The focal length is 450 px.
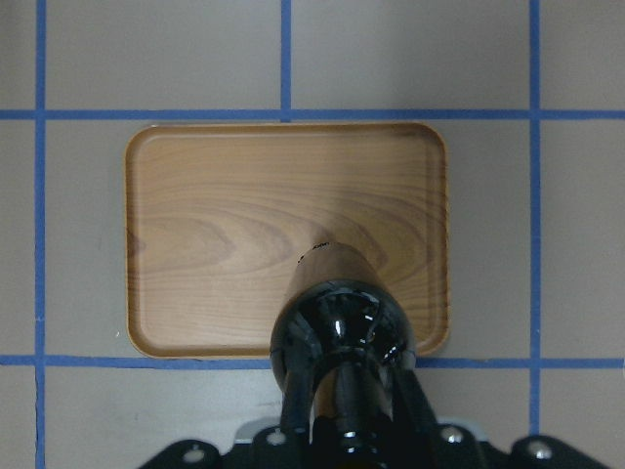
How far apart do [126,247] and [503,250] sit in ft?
1.206

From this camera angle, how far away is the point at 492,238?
1.449 feet

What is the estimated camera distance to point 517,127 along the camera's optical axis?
0.442 m

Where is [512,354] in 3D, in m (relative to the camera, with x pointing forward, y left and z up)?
(0.442, -0.191, -0.118)

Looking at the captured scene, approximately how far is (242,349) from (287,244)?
0.366 ft

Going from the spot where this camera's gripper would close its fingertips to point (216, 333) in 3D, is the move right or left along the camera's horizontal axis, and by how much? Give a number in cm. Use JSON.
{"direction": "left", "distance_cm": 11.0}

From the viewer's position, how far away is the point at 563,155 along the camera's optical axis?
0.441 m

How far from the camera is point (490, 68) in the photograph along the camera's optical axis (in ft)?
1.450

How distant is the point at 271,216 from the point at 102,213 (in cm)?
16.8

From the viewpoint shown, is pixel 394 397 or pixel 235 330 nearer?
pixel 394 397

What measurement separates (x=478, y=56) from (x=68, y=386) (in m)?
0.519

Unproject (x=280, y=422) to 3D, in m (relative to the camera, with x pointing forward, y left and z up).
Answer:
(0.125, 0.010, -0.052)

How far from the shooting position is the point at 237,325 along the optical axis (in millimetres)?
442

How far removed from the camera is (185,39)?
1.459ft

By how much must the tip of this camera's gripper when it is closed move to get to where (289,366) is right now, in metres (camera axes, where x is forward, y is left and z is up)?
(0.037, 0.024, 0.000)

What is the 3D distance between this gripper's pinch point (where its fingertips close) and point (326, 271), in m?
0.085

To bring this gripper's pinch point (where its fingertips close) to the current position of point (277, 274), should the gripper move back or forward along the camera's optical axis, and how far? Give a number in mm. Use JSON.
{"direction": "forward", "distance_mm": 281}

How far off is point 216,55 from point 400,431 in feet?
1.333

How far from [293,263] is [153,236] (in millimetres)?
140

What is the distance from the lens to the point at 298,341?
0.196 metres

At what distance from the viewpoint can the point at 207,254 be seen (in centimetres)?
44.3

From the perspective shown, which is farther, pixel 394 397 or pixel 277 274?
pixel 277 274

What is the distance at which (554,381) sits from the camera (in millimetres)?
441

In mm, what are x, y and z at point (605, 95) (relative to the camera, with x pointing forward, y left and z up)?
(441, -283, 136)
